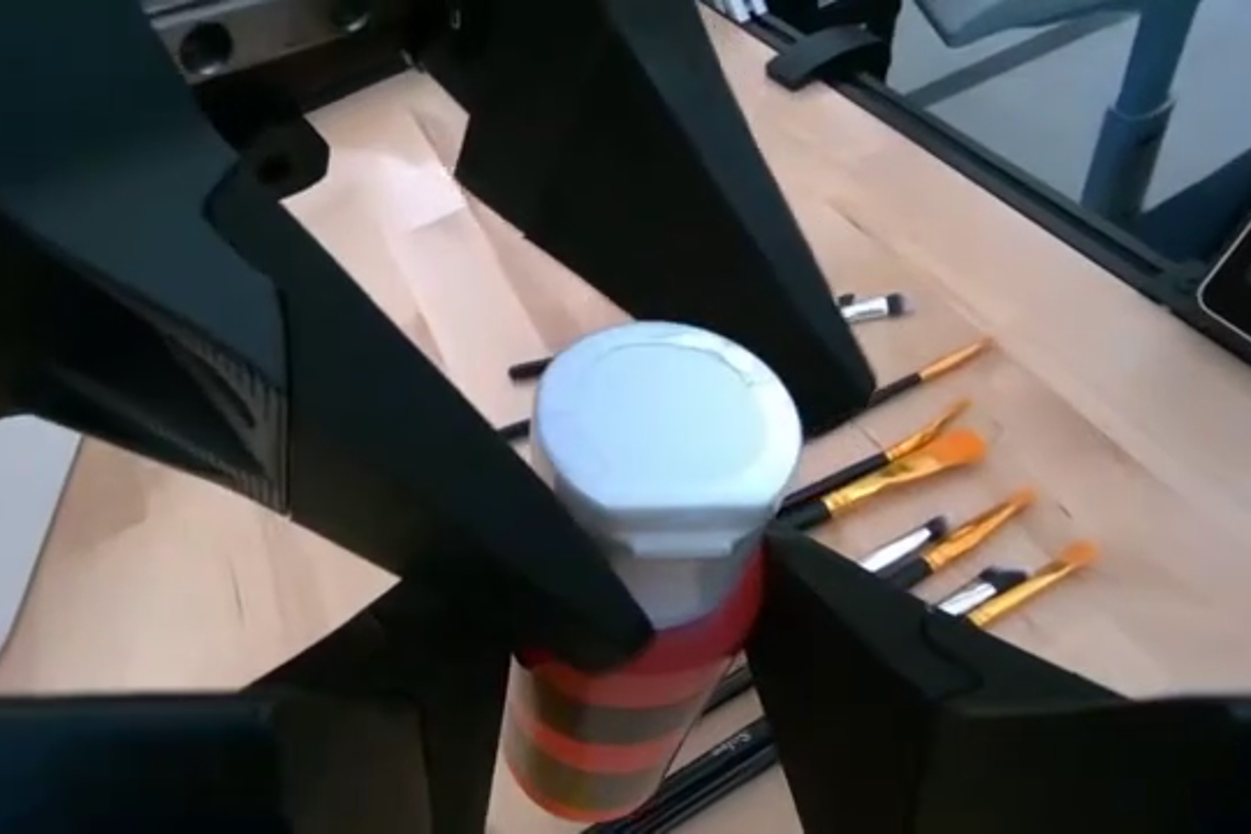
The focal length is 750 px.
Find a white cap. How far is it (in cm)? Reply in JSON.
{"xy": [663, 413], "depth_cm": 7.4}
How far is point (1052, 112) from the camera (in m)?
1.543
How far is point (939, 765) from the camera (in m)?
0.058
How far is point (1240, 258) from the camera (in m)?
0.236
